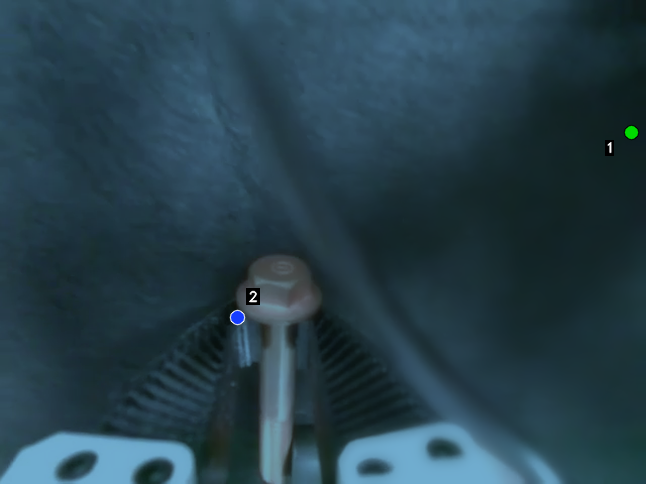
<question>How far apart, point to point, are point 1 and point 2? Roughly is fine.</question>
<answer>roughly 4 inches</answer>
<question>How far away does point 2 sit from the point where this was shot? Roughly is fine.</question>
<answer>roughly 4 inches</answer>
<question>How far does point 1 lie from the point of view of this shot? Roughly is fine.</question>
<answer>roughly 4 inches</answer>
